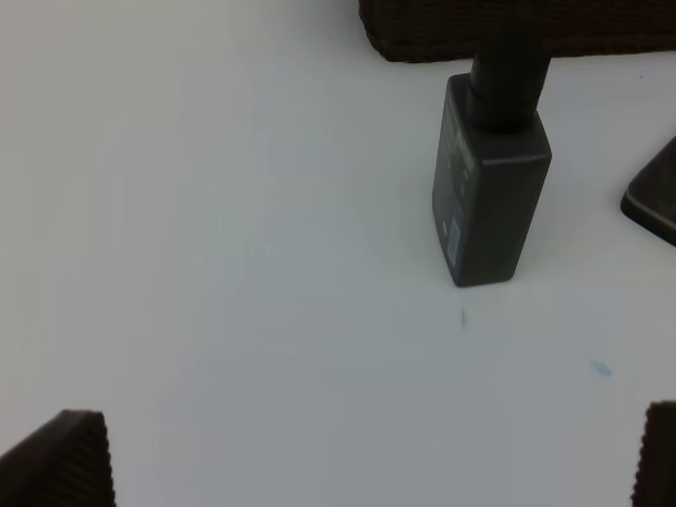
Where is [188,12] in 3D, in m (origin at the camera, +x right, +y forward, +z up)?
(-0.102, 0.541, 0.166)

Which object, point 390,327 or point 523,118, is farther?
point 390,327

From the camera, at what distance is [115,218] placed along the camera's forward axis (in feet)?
1.444

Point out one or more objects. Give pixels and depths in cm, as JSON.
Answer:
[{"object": "dark brown basket", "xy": [552, 4], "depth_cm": 47.0}, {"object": "dark green pump bottle", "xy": [490, 191], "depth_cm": 34.7}]

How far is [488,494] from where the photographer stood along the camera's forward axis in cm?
35.2

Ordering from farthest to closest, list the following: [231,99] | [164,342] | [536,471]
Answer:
1. [231,99]
2. [164,342]
3. [536,471]

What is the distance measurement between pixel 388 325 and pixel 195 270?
0.108 meters

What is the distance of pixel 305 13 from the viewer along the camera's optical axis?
0.542m

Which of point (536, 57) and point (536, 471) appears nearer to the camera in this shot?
point (536, 57)

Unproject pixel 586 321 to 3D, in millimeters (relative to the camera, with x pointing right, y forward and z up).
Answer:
(128, 403, -35)

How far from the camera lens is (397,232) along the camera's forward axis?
0.435 m

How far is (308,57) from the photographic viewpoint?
0.517 meters

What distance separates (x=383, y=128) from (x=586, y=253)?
0.469 feet

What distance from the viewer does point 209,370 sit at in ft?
1.269

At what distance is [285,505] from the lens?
35.0cm

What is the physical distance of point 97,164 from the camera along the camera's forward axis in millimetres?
463

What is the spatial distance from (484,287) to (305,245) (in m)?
0.100

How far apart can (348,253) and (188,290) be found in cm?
8.8
